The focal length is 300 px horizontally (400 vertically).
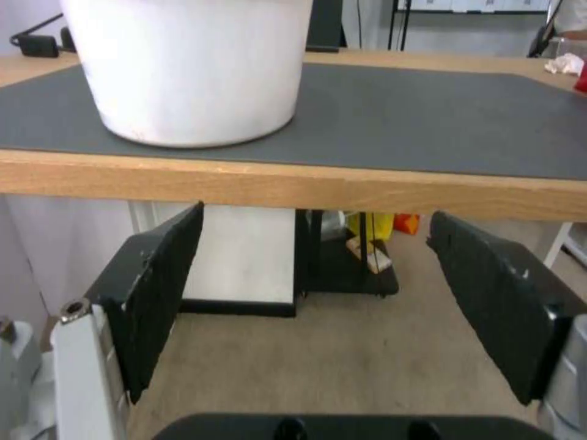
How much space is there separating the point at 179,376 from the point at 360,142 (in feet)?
3.155

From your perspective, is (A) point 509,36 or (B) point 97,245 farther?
(A) point 509,36

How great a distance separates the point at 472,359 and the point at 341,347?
478 mm

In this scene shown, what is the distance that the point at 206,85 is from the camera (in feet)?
0.735

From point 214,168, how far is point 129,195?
7.6cm

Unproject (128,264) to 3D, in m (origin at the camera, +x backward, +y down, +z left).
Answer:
(-0.088, 0.010, 0.048)

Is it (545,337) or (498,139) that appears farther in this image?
(498,139)

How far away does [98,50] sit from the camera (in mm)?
222

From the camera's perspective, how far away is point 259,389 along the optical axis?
97.9cm

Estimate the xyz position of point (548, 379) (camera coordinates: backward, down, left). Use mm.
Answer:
(-78, 32, -69)

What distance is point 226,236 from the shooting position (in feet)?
3.578

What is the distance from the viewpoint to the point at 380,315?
122.0 cm

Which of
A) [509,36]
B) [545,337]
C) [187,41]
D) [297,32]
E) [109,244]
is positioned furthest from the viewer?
[509,36]

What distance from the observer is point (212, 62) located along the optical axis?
217 millimetres

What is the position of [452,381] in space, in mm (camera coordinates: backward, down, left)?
(-1010, 411, -557)

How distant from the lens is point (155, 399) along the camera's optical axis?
0.944 m

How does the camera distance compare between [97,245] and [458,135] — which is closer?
[458,135]

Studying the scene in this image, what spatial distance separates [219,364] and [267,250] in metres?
0.343

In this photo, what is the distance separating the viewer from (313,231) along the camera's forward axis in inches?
49.41

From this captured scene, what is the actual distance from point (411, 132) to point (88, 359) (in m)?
0.308

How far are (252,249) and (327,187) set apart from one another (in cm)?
89.1

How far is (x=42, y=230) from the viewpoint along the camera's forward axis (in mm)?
1023

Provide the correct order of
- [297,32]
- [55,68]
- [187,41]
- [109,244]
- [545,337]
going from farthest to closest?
[109,244], [55,68], [297,32], [187,41], [545,337]
